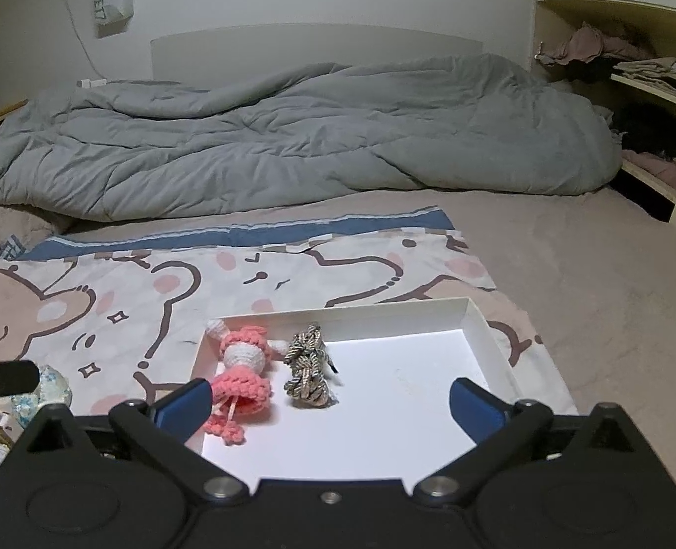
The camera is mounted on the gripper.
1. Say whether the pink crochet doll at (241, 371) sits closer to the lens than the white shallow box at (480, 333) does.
yes
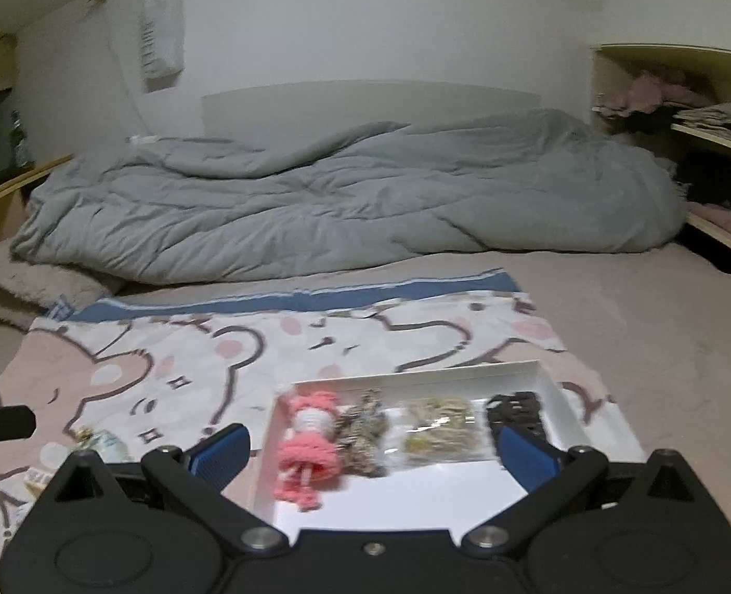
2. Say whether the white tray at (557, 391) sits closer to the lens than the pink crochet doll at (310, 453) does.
no
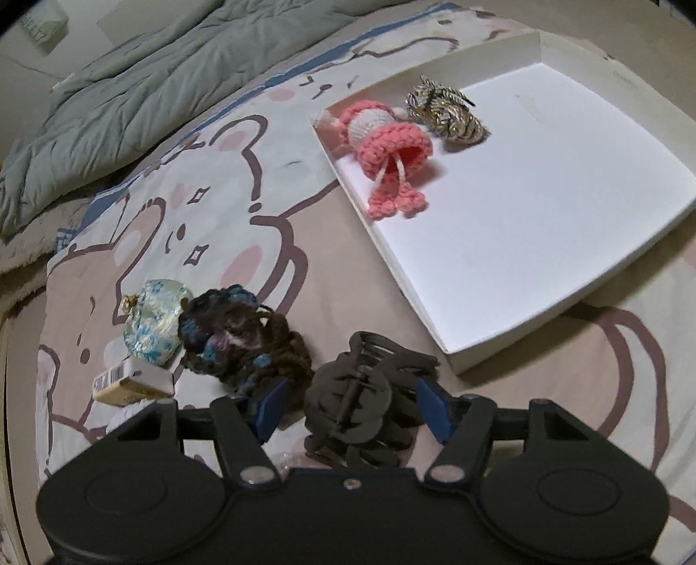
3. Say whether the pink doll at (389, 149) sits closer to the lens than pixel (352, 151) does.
yes
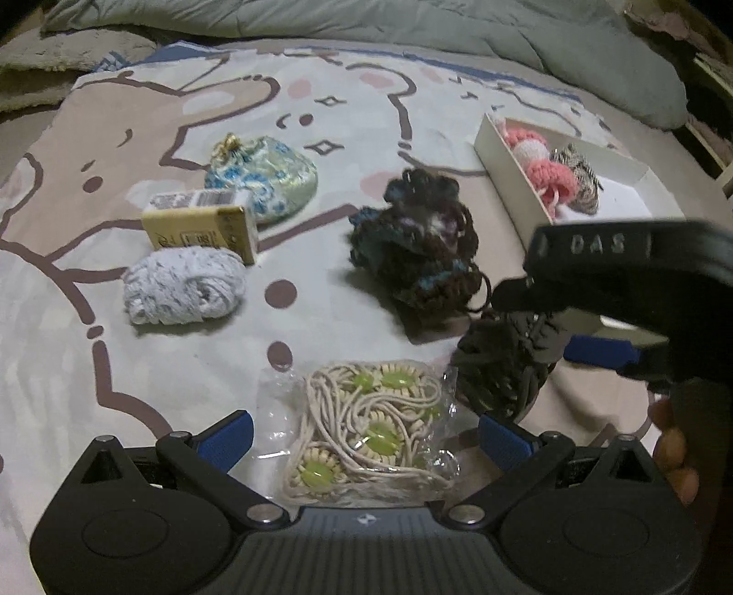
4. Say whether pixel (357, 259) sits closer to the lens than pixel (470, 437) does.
no
